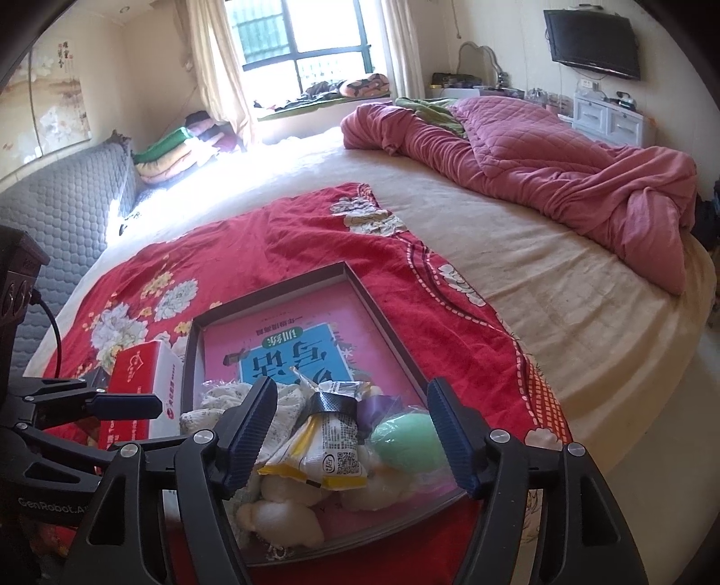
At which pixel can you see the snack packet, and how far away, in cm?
(329, 455), 14.6 cm

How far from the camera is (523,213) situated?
44.7 centimetres

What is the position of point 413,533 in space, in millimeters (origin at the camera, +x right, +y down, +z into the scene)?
(42, 160, 147)

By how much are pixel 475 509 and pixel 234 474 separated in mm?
179

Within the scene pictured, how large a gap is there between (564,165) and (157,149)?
2.12 meters

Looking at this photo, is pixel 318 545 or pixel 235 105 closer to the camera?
pixel 318 545

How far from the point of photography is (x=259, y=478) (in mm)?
158

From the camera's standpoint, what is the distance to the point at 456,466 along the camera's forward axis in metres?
0.08

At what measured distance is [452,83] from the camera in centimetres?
209.9

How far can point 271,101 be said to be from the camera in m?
2.47

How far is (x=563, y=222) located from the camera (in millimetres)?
393

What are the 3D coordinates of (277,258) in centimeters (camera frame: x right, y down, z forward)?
(-12.8, -8.4, 44.8)

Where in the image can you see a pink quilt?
(563, 167)

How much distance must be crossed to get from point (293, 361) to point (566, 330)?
0.31m

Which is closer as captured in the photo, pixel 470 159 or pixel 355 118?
pixel 470 159

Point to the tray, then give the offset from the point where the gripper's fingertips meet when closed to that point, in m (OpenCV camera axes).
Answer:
[270, 299], offset (-0.110, -0.048, 0.221)

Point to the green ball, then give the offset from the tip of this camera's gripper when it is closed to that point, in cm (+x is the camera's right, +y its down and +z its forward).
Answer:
(407, 443), offset (2.9, 4.1, 1.5)

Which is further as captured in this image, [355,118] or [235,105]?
[235,105]

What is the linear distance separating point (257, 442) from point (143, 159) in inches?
83.34

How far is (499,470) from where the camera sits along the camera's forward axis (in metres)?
0.06

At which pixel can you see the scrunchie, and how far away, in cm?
(216, 394), 20.5 cm

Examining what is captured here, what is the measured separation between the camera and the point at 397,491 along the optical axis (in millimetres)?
153
